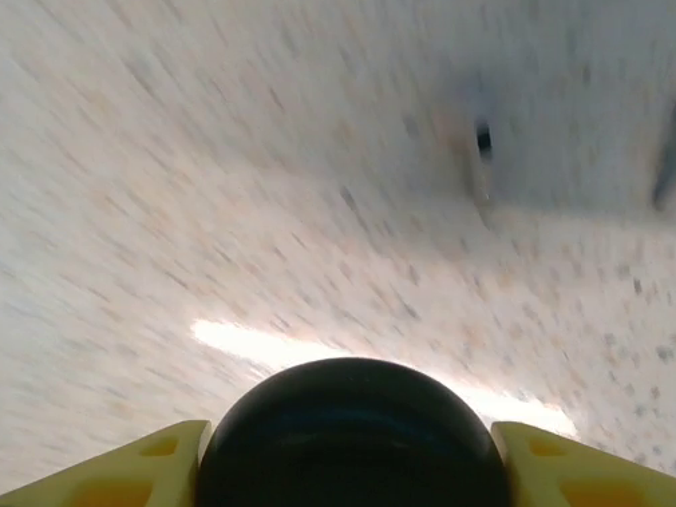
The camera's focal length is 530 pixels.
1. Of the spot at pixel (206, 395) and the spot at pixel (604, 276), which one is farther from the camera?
spot at pixel (206, 395)
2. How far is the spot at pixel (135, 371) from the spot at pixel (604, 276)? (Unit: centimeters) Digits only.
15
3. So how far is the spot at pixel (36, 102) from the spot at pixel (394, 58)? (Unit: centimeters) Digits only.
11
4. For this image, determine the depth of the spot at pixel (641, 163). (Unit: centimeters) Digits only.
13
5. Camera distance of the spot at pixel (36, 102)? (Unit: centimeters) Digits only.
17
